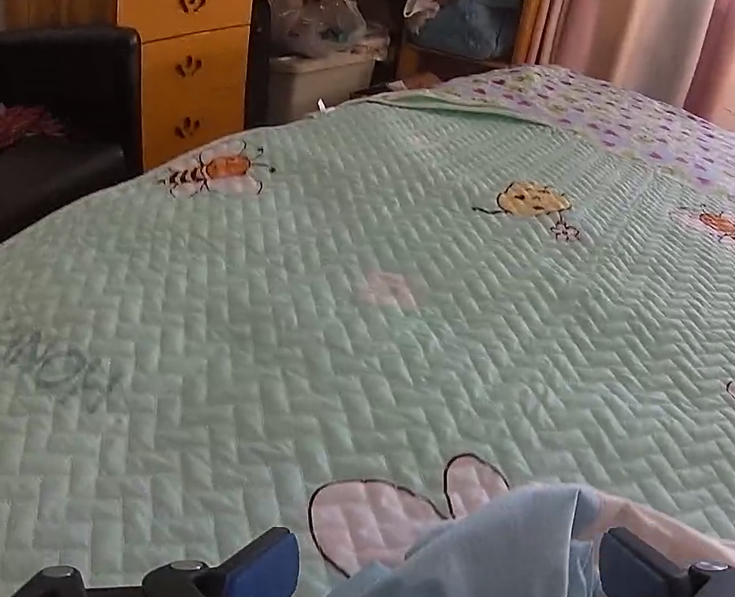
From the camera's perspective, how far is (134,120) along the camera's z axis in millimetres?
970

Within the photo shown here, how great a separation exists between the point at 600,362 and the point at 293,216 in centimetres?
28.1

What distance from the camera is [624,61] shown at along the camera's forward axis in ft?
6.36

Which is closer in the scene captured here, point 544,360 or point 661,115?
point 544,360

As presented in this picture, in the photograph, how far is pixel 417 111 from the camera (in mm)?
836

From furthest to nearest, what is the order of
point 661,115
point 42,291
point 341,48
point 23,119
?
point 341,48 → point 661,115 → point 23,119 → point 42,291

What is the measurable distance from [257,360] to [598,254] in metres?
0.34

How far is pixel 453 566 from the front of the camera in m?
0.18

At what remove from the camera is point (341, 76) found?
77.64 inches

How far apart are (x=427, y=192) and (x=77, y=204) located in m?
0.34

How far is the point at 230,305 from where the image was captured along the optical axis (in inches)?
15.48

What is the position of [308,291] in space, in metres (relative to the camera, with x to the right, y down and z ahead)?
(-0.042, -0.006, 0.418)

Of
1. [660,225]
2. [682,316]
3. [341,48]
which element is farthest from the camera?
[341,48]

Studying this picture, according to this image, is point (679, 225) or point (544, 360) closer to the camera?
point (544, 360)

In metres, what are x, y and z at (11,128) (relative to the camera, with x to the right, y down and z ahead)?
(-0.692, -0.353, 0.959)

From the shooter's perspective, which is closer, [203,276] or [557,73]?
[203,276]

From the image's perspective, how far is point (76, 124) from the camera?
100.4 cm

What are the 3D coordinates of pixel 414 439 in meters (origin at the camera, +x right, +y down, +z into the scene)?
(0.025, 0.075, 0.308)

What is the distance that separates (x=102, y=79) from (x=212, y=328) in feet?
2.68

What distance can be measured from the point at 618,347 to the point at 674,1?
2084 millimetres

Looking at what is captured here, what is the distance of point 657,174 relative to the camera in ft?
2.67

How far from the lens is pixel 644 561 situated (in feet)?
0.34

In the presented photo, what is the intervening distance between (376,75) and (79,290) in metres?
1.96
